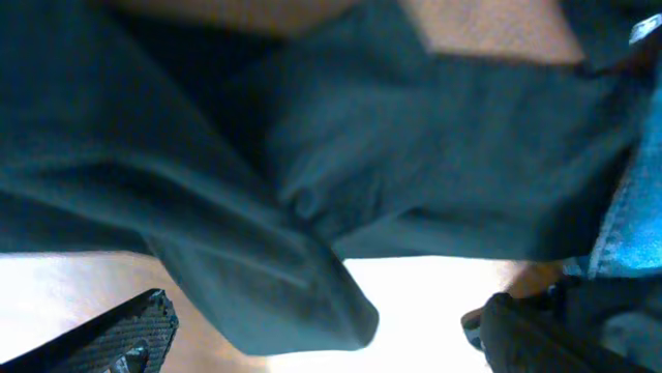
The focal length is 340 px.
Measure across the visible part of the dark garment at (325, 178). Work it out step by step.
Real span ≈ 24.7 cm
Edge pixels: (325, 348), (326, 26)
Span in pixels = √((326 - 325)² + (348 - 26)²) = 322 px
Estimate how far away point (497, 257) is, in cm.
28.0
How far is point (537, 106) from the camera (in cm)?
23.2
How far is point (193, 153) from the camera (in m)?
0.213
